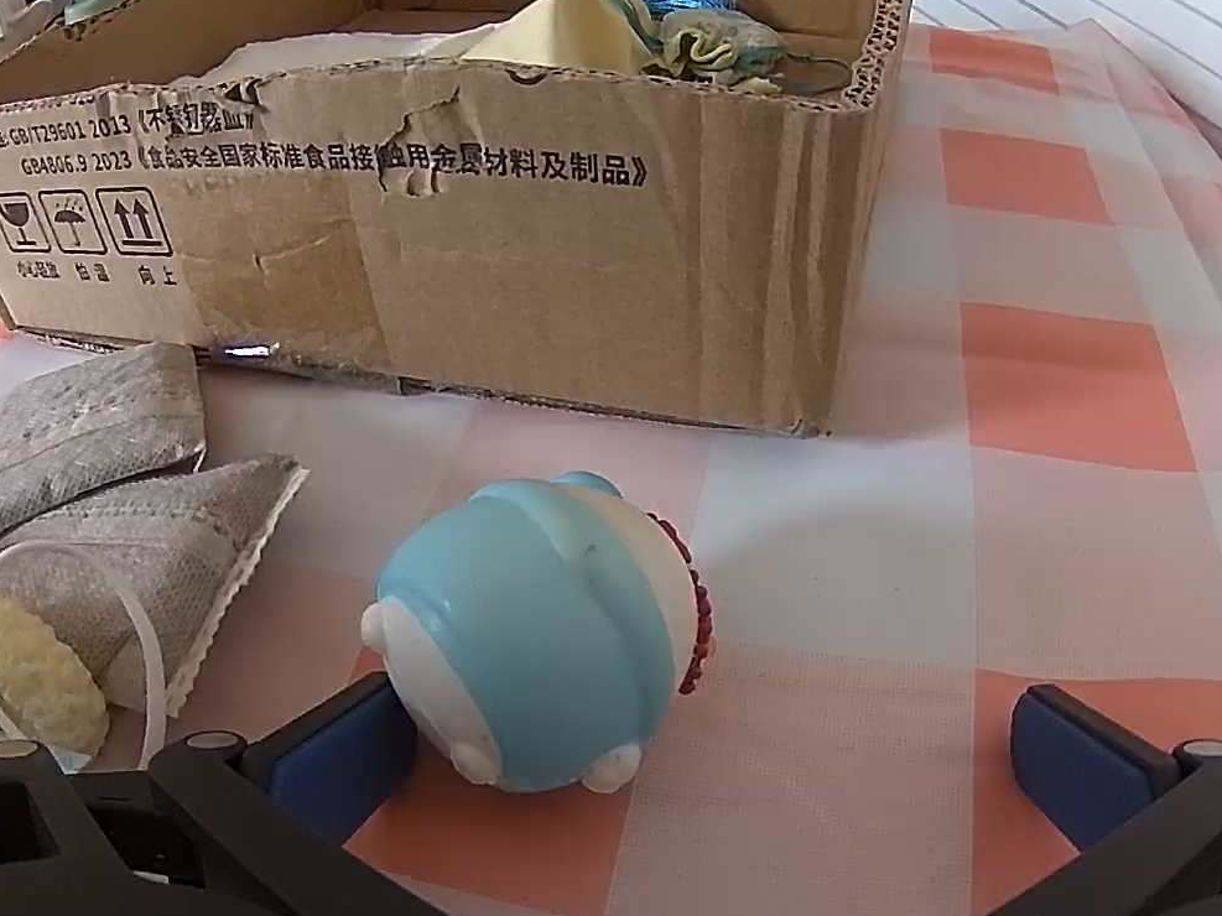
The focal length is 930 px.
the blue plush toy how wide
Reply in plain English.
Somewhere near 4.3 cm.
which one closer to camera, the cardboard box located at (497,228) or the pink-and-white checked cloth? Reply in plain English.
The cardboard box is in front.
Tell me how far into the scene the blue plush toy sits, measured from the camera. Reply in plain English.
Maybe 11.8 cm.
